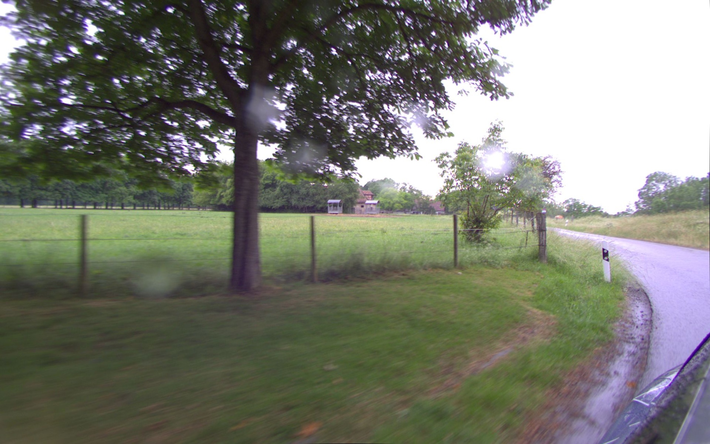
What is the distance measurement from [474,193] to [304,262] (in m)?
7.17

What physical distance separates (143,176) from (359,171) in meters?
5.42

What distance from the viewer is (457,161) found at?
41.3ft

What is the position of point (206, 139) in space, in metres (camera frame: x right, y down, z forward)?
(-3.48, -1.81, 8.86)

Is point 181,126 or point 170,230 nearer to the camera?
point 181,126

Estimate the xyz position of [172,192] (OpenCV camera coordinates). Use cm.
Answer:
(-472, -64, 976)

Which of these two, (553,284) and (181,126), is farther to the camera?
(181,126)

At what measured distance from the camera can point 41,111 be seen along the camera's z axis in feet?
26.6

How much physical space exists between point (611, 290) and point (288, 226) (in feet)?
58.6

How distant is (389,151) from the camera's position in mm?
9521

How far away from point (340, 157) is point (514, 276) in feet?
14.9

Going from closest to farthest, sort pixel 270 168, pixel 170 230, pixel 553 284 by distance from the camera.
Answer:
1. pixel 553 284
2. pixel 270 168
3. pixel 170 230

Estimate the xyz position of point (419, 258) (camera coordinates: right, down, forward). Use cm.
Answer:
(170, 97, 902)

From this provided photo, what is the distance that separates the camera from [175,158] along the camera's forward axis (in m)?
8.81

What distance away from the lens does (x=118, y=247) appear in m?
12.2

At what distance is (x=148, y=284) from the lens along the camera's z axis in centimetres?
695

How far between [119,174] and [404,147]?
7188mm

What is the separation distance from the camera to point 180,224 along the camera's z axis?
2303 cm

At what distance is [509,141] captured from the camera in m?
12.8

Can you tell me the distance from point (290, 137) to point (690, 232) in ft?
76.5

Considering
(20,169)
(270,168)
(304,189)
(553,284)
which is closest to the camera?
(553,284)

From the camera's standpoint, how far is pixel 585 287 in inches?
314
